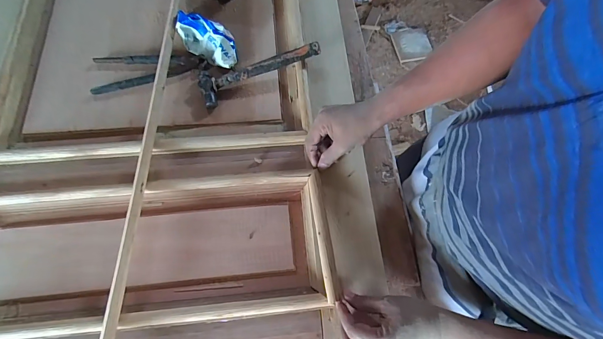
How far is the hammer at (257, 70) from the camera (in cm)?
62.3
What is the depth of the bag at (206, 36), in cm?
63.8
